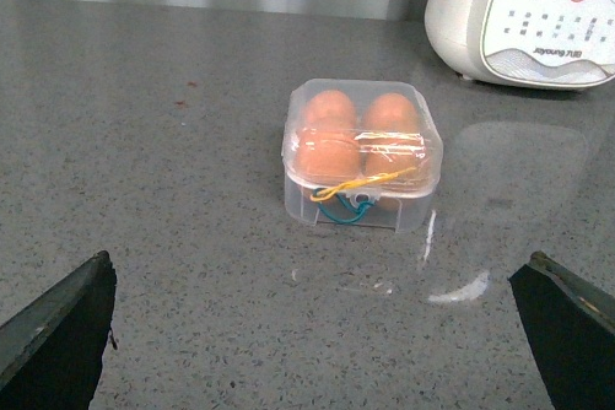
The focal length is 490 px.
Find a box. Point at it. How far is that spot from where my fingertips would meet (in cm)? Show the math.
Where the fingertips would meet: at (313, 270), depth: about 10.2 cm
Box: at (362, 146), depth: about 30.2 cm
Ahead = object depth - fingertip depth = 30.2 - 10.2 = 20.0 cm
Right of the fingertips: about 4.8 cm
Down from the fingertips: about -3.4 cm
Straight-line distance = sqrt(ahead^2 + right^2 + down^2) = sqrt(20.0^2 + 4.8^2 + (-3.4)^2) = 20.8 cm
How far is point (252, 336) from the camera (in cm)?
24.6
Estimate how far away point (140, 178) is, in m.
0.359
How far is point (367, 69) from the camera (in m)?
0.564
